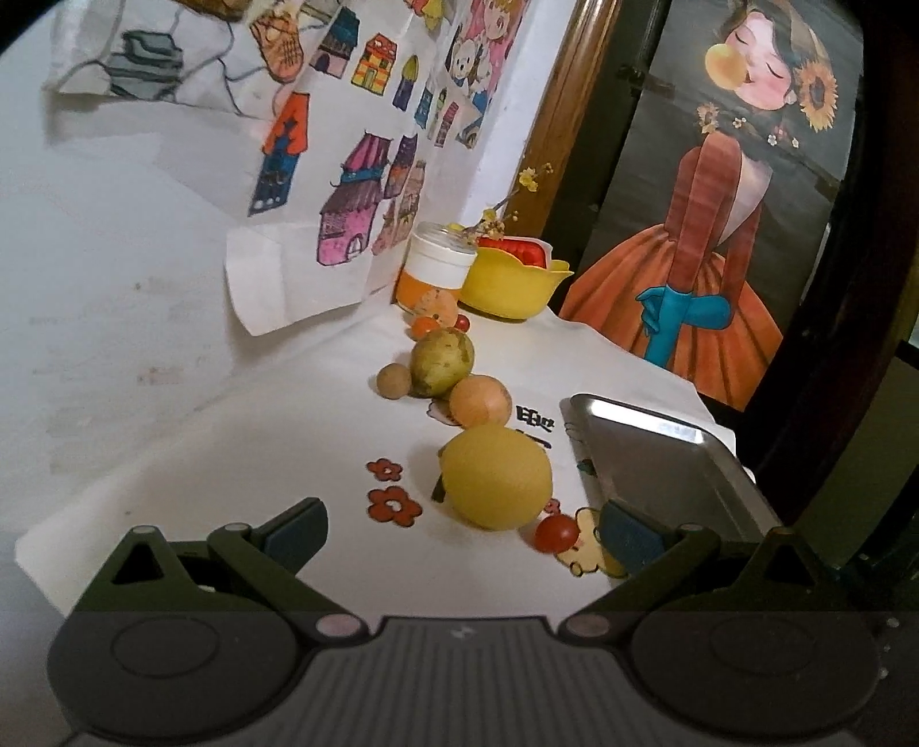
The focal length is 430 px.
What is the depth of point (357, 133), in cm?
26.3
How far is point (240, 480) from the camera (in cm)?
20.1
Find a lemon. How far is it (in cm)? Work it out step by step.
Pixel: (495, 473)
Edges: (443, 484), (551, 469)
Apparent size = sqrt((551 - 443)^2 + (484 - 469)^2) = 109 px
True size ≈ 5.9 cm
Distance from the camera = focal length * true size / apparent size = 430 * 5.9 / 109 = 23.3 cm
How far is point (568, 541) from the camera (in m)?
0.228
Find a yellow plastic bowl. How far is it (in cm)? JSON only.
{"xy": [502, 286], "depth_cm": 56.6}
